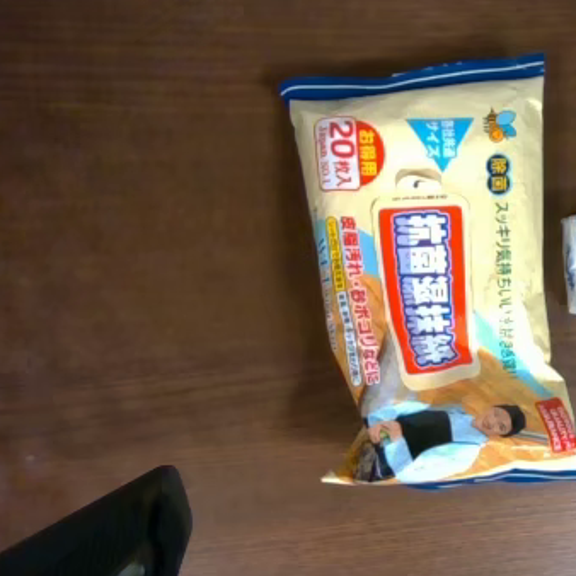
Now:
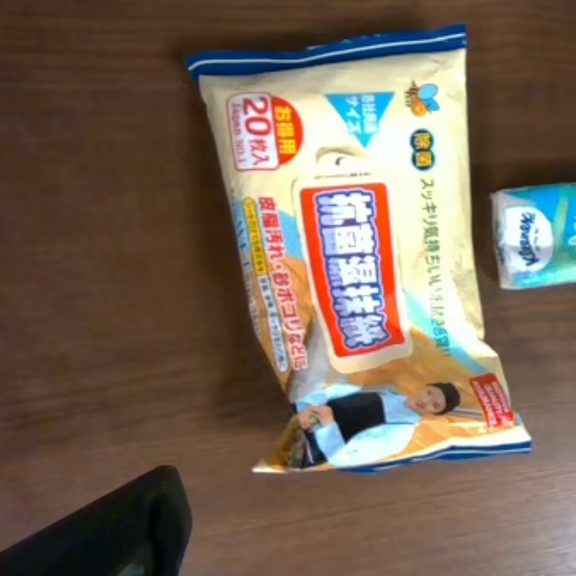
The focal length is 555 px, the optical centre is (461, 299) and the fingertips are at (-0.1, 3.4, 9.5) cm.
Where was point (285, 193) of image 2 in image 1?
[365, 213]
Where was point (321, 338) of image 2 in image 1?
[393, 354]
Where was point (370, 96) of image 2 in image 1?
[450, 121]
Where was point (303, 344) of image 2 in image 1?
[377, 360]
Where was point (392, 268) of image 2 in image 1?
[464, 289]
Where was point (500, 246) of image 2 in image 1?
[570, 271]
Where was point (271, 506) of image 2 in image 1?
[336, 517]
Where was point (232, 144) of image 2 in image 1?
[318, 165]
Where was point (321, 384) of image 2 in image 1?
[391, 400]
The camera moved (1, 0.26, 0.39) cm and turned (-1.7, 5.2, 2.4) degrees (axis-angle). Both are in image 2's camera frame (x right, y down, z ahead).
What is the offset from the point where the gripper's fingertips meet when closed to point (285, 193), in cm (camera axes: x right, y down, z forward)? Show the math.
Match in image 1: (365, 213)
Lens distortion: small
Without the rotation = (365, 213) rotated by (1.7, -5.2, -2.4) degrees = (308, 199)
Disparity in x = 308 - 285 = 23 px
Pixels from centre = 308 - 461 = -153 px
Depth = (focal length * move right - pixels from centre * move ahead) / disparity = (555 * 1 - (-153) * 0.39) / 23 = (555 - (-59.67)) / 23 = 614.67 / 23 = 26.7 cm
Right of the camera = (x - centre x) * depth / focal length = (285 - 461) * 26.7 / 555 = -8.5 cm
Down from the camera = (y - centre y) * depth / focal length = (193 - 299) * 26.7 / 555 = -5.1 cm
From the fingertips = (right, down, depth) - fingertips = (-8.5, -5.1, 26.7) - (-0.1, 3.4, 9.5) = (-8.4, -8.5, 17.2) cm
Is that point where the fingertips would close? no
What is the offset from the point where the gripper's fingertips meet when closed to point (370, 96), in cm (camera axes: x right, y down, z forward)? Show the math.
Match in image 1: (450, 121)
Lens distortion: small
Without the rotation = (450, 121) rotated by (1.7, -5.2, -2.4) degrees = (391, 103)
Disparity in x = 391 - 370 = 21 px
Pixels from centre = 391 - 461 = -70 px
Depth = (focal length * move right - pixels from centre * move ahead) / disparity = (555 * 1 - (-70) * 0.39) / 21 = (555 - (-27.3)) / 21 = 582.3 / 21 = 27.7 cm
Right of the camera = (x - centre x) * depth / focal length = (370 - 461) * 27.7 / 555 = -4.5 cm
Down from the camera = (y - centre y) * depth / focal length = (96 - 299) * 27.7 / 555 = -10.1 cm
From the fingertips = (right, down, depth) - fingertips = (-4.5, -10.1, 27.7) - (-0.1, 3.4, 9.5) = (-4.4, -13.5, 18.2) cm
Is that point where the fingertips would close? no
